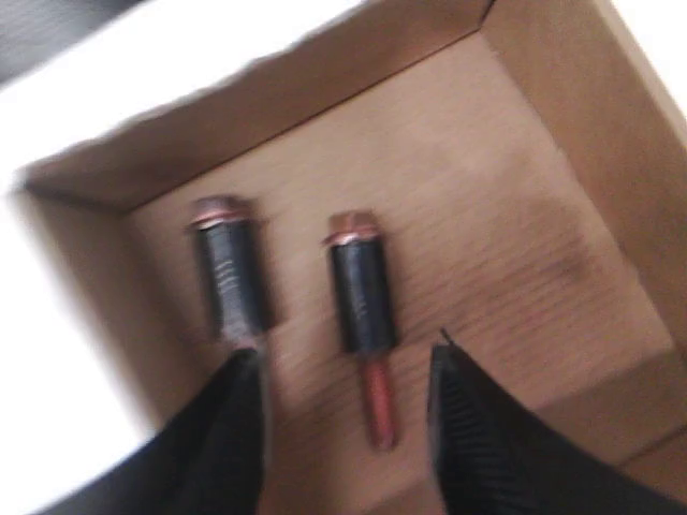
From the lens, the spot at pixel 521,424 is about 0.08 meters away.
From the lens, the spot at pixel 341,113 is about 0.18 meters away.
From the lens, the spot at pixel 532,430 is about 0.08 meters away.
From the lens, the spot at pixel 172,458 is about 0.07 meters away.
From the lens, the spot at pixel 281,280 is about 0.18 meters away.
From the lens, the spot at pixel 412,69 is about 0.19 meters away.
